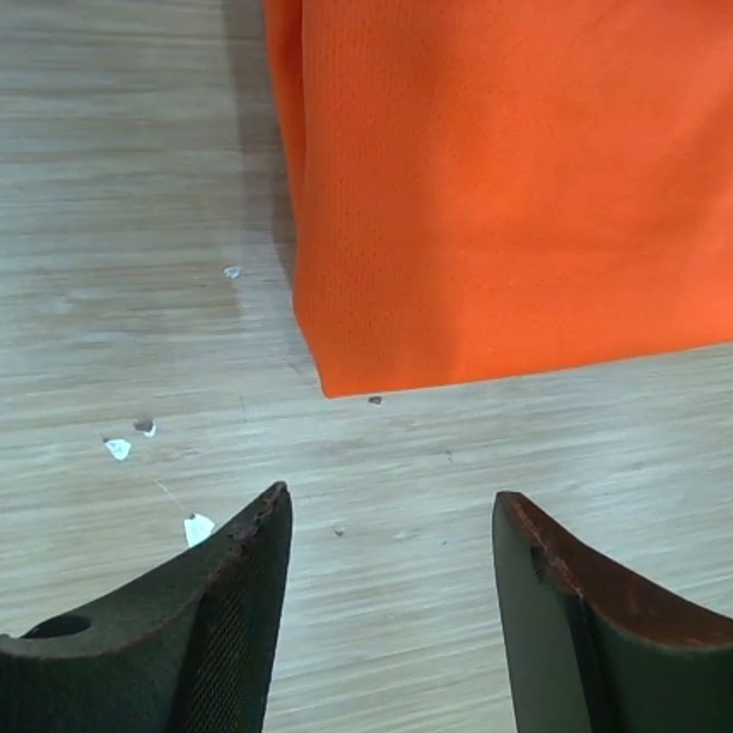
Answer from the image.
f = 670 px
<question>fingertips—the orange cloth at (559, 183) distance?</question>
<answer>79 mm.</answer>
